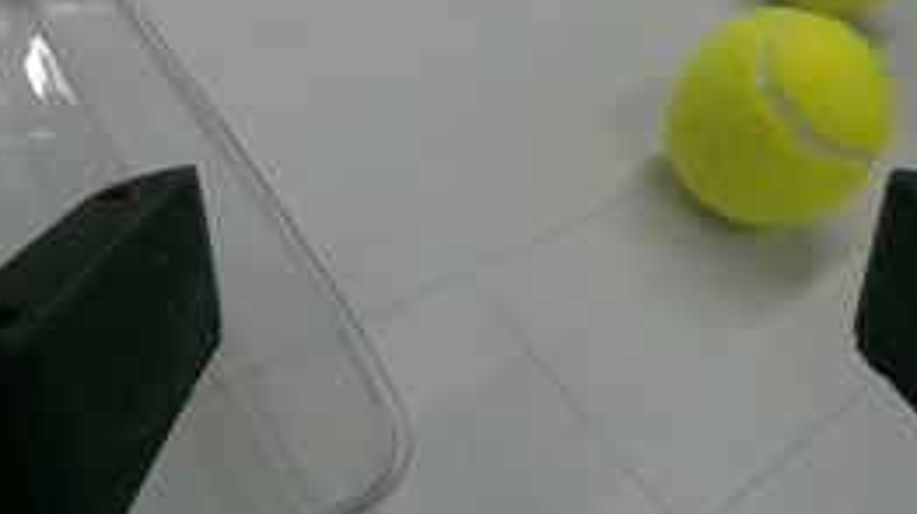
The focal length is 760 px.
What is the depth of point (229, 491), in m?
0.166
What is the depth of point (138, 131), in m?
0.229
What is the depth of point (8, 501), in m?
0.066
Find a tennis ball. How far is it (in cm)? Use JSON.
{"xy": [782, 99], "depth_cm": 20.7}
